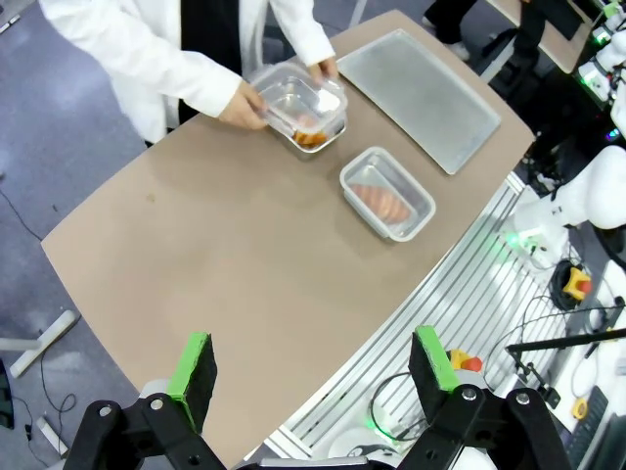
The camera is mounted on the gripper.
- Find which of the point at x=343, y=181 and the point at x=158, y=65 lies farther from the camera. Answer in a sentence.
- Of the point at x=343, y=181 and the point at x=158, y=65, the more remote from the camera is the point at x=343, y=181.
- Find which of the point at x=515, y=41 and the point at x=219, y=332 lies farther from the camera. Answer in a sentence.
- Of the point at x=515, y=41 and the point at x=219, y=332, the more remote from the camera is the point at x=515, y=41.
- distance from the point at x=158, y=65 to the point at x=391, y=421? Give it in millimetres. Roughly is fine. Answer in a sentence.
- Measured in 3D, the distance from the point at x=158, y=65 to the point at x=391, y=421 is 886 mm.
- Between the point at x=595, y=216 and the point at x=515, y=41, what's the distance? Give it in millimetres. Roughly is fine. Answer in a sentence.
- The real-world distance between the point at x=595, y=216 and the point at x=515, y=41 is approximately 1168 mm.
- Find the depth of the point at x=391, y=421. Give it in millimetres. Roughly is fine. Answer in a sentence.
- The camera sees the point at x=391, y=421 at a depth of 743 mm.
